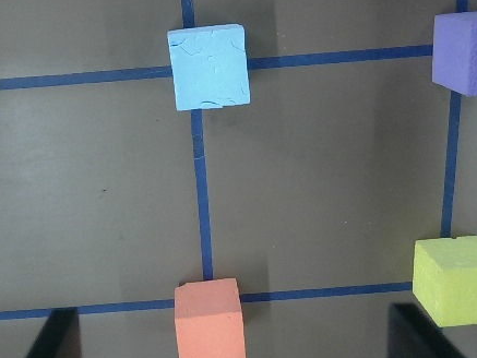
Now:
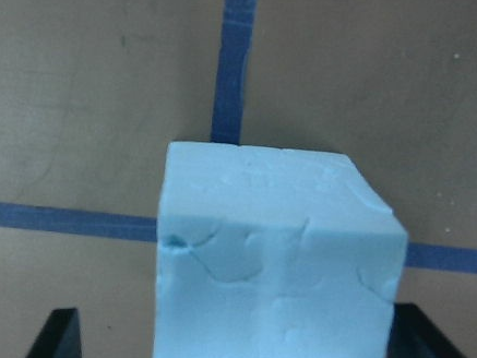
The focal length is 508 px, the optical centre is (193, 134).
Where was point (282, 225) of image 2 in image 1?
[205, 32]
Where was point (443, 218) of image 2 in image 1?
[283, 44]
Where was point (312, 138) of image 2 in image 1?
[223, 19]
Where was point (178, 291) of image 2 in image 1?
[178, 61]
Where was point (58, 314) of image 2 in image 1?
on the gripper
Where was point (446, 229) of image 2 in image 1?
[285, 48]
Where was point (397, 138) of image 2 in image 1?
[256, 13]
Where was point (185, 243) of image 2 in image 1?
[177, 44]
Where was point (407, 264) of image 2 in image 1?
[274, 67]
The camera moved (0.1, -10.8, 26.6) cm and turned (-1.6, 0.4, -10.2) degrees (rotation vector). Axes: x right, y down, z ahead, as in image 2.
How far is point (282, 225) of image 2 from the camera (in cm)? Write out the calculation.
Match in image 1: (205, 32)
Lens distortion: small
With the camera's turn undone = (205, 32) rotated by (1.6, -0.4, 10.2) degrees = (221, 21)
Shift in y = 21 - 225 = -204 px
Pixels from centre = 21 - 134 = -113 px
Depth = (focal length * move down - pixels from centre * move ahead) / shift = (508 * (-10.8) - (-113) * 26.6) / (-204) = (-5486.4 - (-3005.8)) / (-204) = -2480.6 / (-204) = 12.2 cm
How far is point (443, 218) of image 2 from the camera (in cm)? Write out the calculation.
Match in image 1: (283, 44)
Lens distortion: small
With the camera's turn undone = (283, 44) rotated by (1.6, -0.4, 10.2) degrees = (296, 47)
Shift in y = 47 - 218 = -171 px
Pixels from centre = 47 - 134 = -87 px
Depth = (focal length * move down - pixels from centre * move ahead) / shift = (508 * (-10.8) - (-87) * 26.6) / (-171) = (-5486.4 - (-2314.2)) / (-171) = -3172.2 / (-171) = 18.6 cm
